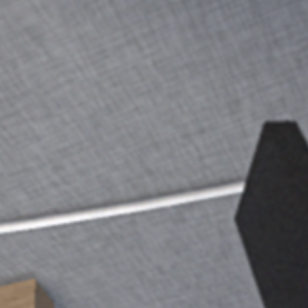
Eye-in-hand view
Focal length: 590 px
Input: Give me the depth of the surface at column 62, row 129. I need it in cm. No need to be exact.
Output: about 24 cm
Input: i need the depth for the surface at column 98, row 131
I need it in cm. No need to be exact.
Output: about 24 cm
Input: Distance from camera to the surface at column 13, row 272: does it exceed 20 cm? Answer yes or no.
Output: yes
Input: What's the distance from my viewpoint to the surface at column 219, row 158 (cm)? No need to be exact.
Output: about 26 cm
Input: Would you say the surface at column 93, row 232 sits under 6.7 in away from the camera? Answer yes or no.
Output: no
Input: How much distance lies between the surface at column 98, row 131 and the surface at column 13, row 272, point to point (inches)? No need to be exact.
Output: about 4 in
